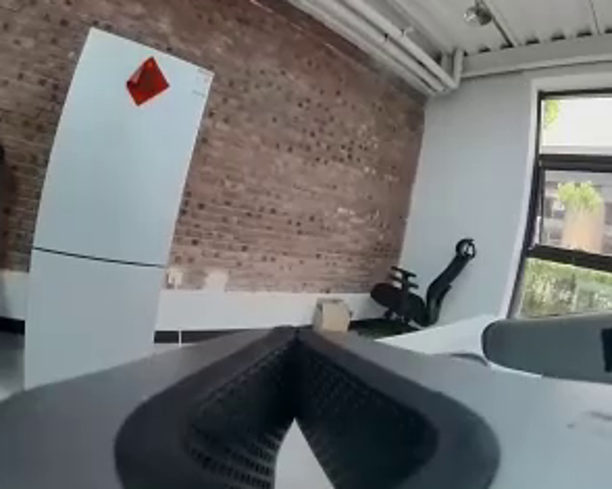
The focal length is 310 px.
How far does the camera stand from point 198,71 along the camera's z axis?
1106 mm

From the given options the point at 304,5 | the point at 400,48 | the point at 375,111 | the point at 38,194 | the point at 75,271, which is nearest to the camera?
the point at 75,271

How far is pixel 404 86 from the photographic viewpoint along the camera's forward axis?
113.27 inches

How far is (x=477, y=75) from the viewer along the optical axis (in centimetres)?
271.8

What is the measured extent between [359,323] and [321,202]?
128.8 cm

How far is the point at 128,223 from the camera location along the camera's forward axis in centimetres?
110.3

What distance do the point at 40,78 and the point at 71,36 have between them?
0.288m

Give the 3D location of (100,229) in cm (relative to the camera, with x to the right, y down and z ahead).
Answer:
(-76.1, -2.9, 104.7)

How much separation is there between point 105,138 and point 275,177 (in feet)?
4.433

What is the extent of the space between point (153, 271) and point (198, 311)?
95.6cm

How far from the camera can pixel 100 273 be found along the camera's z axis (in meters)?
1.088

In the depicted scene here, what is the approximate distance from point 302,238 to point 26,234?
1.865 metres

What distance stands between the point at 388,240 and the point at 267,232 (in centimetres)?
143.0

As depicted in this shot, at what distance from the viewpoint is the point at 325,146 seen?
242.4 centimetres

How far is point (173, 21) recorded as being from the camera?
1490 mm

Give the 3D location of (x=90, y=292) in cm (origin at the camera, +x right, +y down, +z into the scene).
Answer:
(-81.9, 21.5, 107.9)

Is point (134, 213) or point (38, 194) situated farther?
point (38, 194)

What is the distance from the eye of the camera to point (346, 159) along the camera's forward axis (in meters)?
2.593

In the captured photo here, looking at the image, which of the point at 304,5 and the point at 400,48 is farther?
the point at 400,48

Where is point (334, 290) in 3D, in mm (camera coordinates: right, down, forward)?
(250, 413, 2851)

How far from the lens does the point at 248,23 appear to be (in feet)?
5.815

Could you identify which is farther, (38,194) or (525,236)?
(525,236)

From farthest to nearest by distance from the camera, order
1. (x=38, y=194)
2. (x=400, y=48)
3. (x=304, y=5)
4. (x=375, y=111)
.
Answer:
(x=375, y=111) > (x=400, y=48) > (x=304, y=5) > (x=38, y=194)
